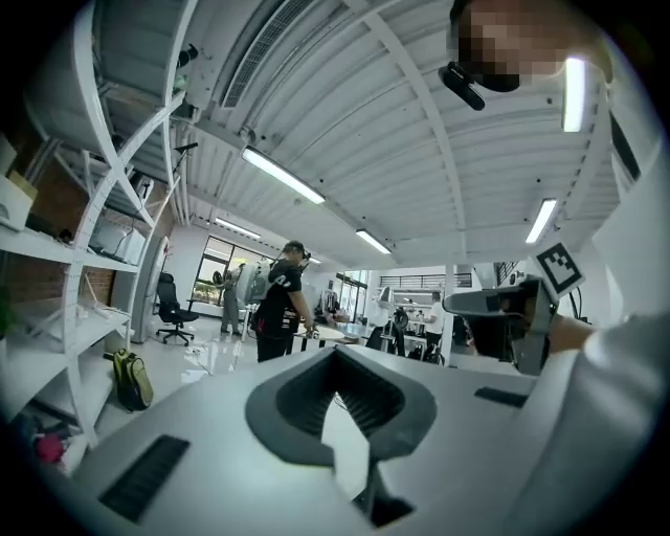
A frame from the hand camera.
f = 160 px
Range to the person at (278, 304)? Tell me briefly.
Depth: 122 cm.
